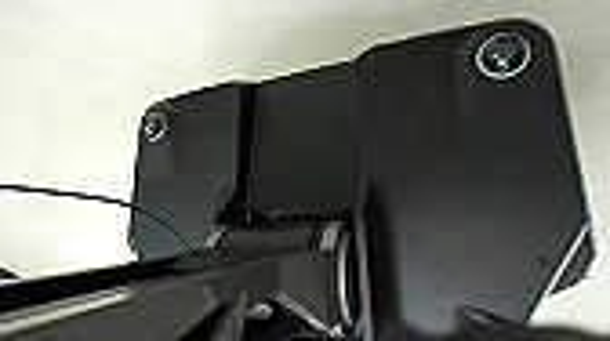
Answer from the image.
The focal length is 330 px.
What distance separates the point at column 103, row 295 from the camera (cm)? Number only.
17.0
What distance separates the point at column 343, row 197 from the camera (cm)? Number only.
44.7
What distance separates the point at column 241, row 219 from the camera (cm)? Number only.
49.7
